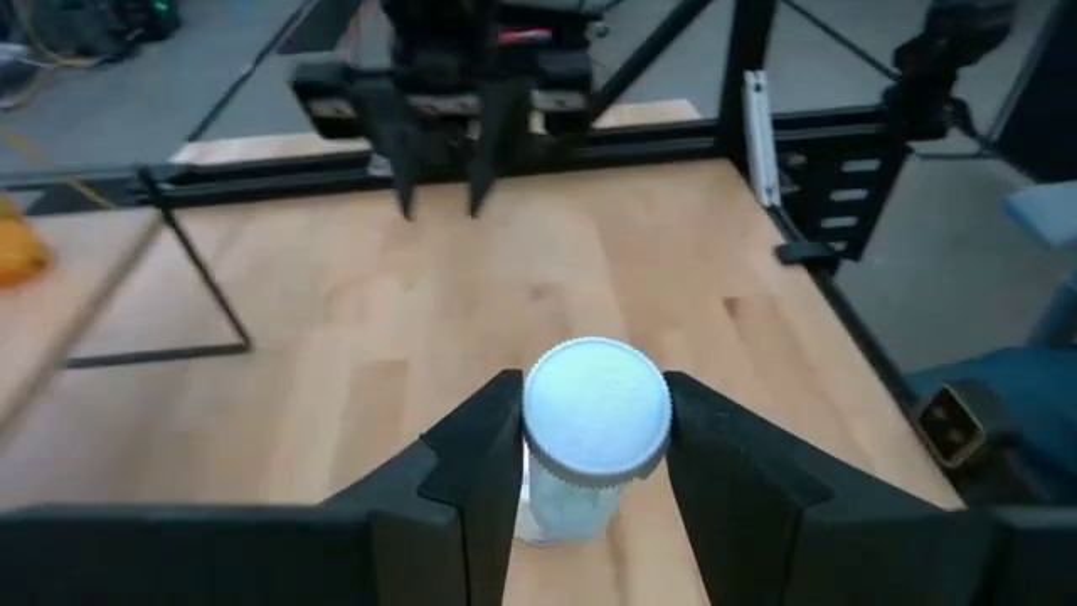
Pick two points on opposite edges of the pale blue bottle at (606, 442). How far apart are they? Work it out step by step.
True size ~ 2.3 cm
Edge pixels: (526, 437), (667, 446)
Size in pixels = sqrt((667 - 526)**2 + (446 - 437)**2) = 141 px
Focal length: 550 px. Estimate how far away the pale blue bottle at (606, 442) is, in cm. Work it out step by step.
Distance from the camera = focal length * true size / size in pixels = 550 * 2.3 / 141 = 9.0 cm
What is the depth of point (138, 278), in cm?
56.7
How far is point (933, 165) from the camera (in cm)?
221.6
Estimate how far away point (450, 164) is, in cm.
65.8
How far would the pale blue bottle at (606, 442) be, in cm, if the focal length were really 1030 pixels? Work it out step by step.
Distance from the camera = focal length * true size / size in pixels = 1030 * 2.3 / 141 = 16.8 cm
